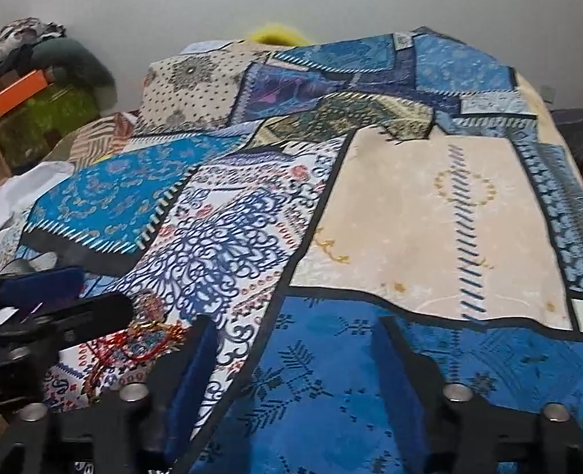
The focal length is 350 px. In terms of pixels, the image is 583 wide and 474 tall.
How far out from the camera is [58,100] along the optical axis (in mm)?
1325

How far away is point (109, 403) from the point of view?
0.068 metres

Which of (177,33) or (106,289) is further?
(177,33)

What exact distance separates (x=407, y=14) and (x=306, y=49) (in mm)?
773

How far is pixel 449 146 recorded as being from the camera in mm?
316

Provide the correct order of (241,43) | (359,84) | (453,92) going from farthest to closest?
(241,43) → (359,84) → (453,92)

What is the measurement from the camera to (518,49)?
112.5cm

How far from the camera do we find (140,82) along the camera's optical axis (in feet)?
5.075

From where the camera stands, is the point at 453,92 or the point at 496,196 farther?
the point at 453,92

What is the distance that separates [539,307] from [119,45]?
1.872 metres

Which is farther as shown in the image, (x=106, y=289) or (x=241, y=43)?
(x=241, y=43)

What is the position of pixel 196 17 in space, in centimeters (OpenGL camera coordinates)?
(-41.5, 96.6, -129.3)

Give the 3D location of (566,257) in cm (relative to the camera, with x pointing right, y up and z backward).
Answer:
(18.4, -1.4, -18.3)

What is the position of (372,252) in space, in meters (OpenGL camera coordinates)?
(0.048, -0.009, -0.207)

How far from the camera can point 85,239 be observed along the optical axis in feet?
1.052

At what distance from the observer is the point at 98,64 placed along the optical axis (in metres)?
1.397

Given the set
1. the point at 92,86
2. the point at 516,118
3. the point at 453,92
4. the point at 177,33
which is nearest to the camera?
the point at 516,118

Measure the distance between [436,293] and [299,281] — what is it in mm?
76

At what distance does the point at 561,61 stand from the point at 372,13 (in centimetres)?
89.4

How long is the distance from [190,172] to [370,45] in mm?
595

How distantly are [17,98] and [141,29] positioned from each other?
661 millimetres

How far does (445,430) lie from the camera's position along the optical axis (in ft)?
0.212

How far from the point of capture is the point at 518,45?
1.112 meters
